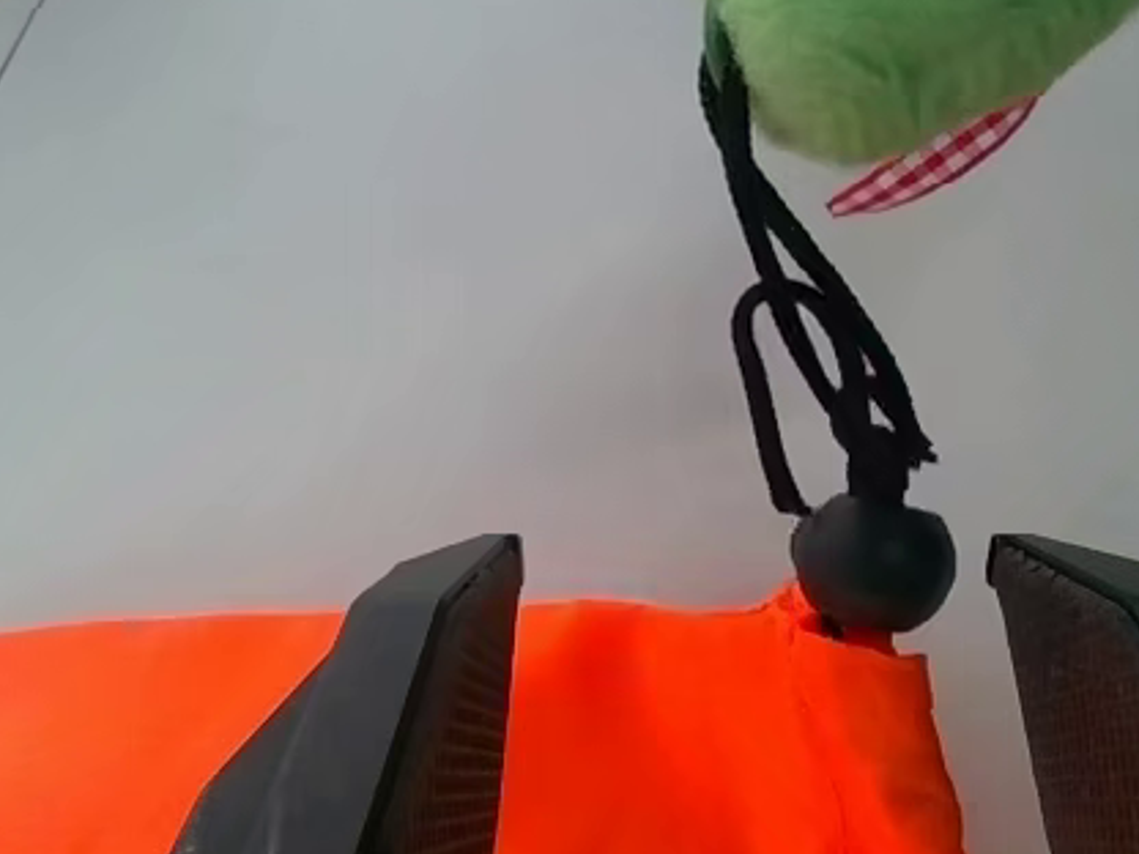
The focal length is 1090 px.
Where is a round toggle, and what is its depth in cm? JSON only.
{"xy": [877, 567], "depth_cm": 10.8}
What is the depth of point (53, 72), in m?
0.317
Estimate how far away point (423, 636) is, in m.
0.076
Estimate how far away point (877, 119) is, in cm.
9.2
